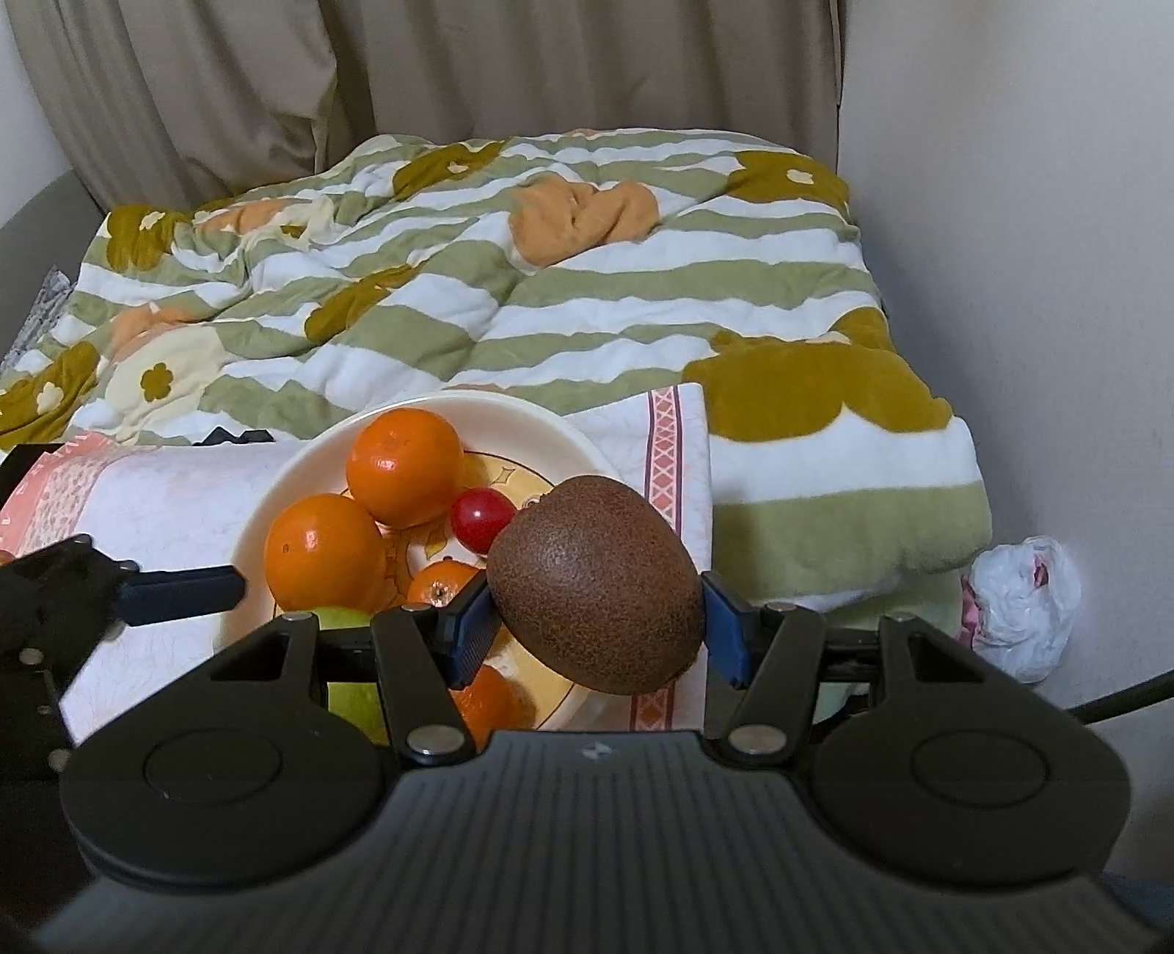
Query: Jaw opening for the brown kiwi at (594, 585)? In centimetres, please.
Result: That'd be about 5.6 cm.
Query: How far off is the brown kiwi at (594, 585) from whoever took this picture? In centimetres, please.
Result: I'd say 11.8 cm.
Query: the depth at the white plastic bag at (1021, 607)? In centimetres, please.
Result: Roughly 42.1 cm.
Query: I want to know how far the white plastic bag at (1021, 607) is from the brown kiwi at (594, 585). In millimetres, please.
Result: About 552 mm, straight-line.
